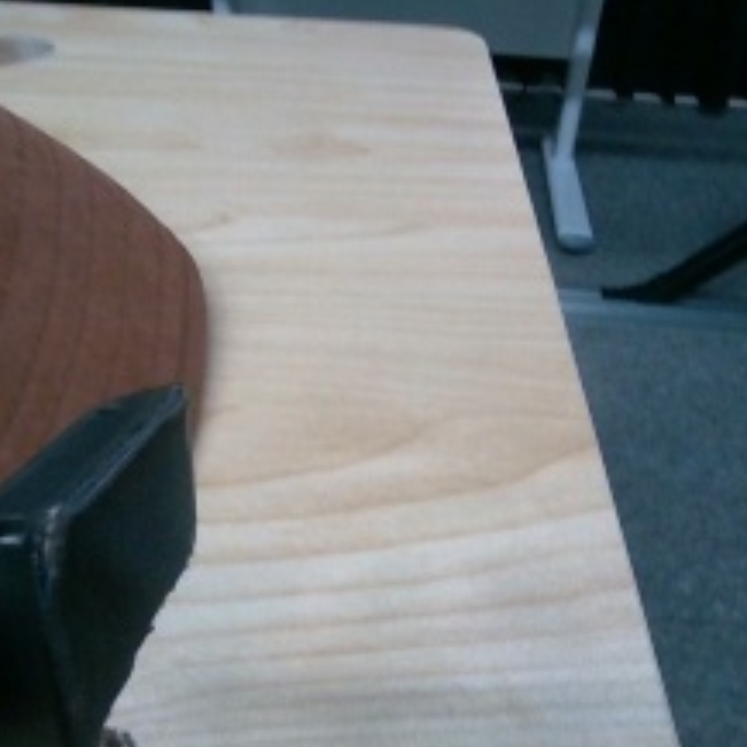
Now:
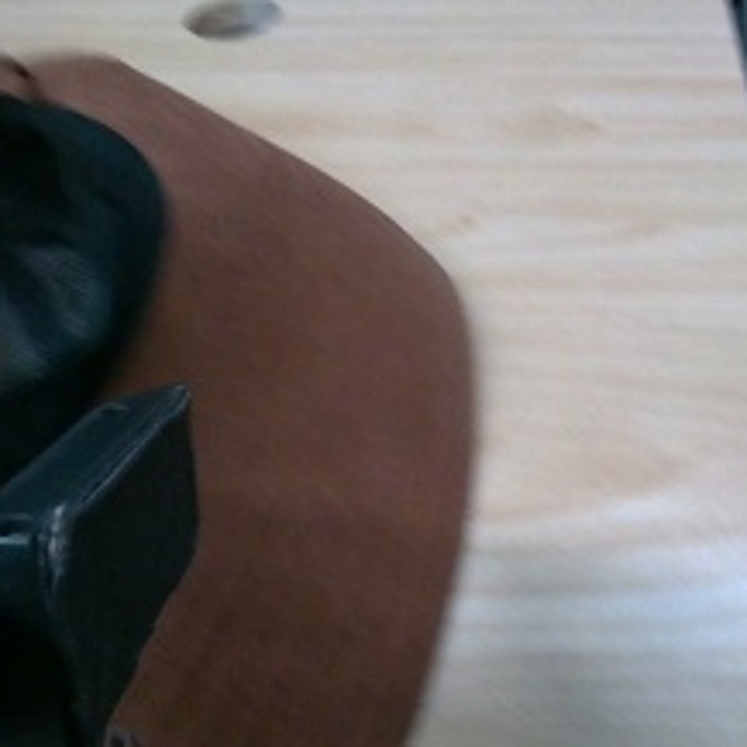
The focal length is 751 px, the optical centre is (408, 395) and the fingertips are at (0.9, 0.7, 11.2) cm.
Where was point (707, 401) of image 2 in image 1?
[462, 370]
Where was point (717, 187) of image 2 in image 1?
[481, 197]
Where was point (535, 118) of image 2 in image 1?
[305, 141]
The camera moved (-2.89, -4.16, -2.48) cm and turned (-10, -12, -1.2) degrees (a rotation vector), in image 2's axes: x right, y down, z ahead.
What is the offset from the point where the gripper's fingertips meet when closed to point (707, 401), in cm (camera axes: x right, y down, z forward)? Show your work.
Same point in image 1: (462, 370)
Lens distortion: small
Corrected for the turn = (462, 370) rotated by (10, 12, 1.2) degrees = (630, 236)
Shift in y = 236 - 401 = -165 px
Pixels from centre = 236 - 395 = -159 px
Depth = (focal length * move down - pixels from centre * move ahead) / shift = (751 * (-4.16) - (-159) * (-2.48)) / (-165) = (-3124.16 - 394.32) / (-165) = -3518.48 / (-165) = 21.3 cm
Right of the camera = (x - centre x) * depth / focal length = (707 - 408) * 21.3 / 751 = 8.5 cm
Down from the camera = (y - centre y) * depth / focal length = (401 - 395) * 21.3 / 751 = 0.2 cm
Offset = (right, down, depth) - fingertips = (8.5, 0.2, 21.3) - (0.9, 0.7, 11.2) = (7.6, -0.5, 10.1) cm
If I closed now, would that point be between the fingertips? no
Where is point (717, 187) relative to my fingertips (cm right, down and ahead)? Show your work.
Same point in image 1: (481, 197)
Lens distortion: small
Corrected for the turn = (481, 197) rotated by (10, 12, 1.2) degrees = (663, 38)
Shift in y = 38 - 187 = -149 px
Pixels from centre = 38 - 395 = -357 px
Depth = (focal length * move down - pixels from centre * move ahead) / shift = (751 * (-4.16) - (-357) * (-2.48)) / (-149) = (-3124.16 - 885.36) / (-149) = -4009.52 / (-149) = 26.9 cm
Right of the camera = (x - centre x) * depth / focal length = (717 - 408) * 26.9 / 751 = 11.1 cm
Down from the camera = (y - centre y) * depth / focal length = (187 - 395) * 26.9 / 751 = -7.5 cm
Offset = (right, down, depth) - fingertips = (11.1, -7.5, 26.9) - (0.9, 0.7, 11.2) = (10.2, -8.2, 15.7) cm
If I closed now, would that point be between the fingertips? no
